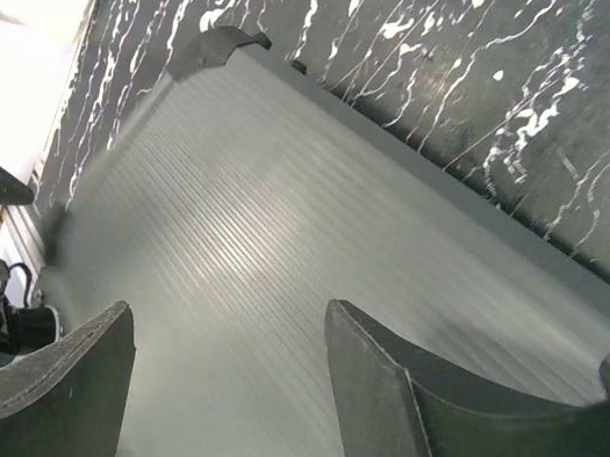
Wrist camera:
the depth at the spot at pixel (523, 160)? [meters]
0.289 meters.
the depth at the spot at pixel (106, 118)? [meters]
0.592 meters.
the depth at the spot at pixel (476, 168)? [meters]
0.305 meters.
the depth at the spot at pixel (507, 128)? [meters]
0.296 meters.
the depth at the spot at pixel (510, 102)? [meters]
0.296 meters.
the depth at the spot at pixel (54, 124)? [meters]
0.697 meters.
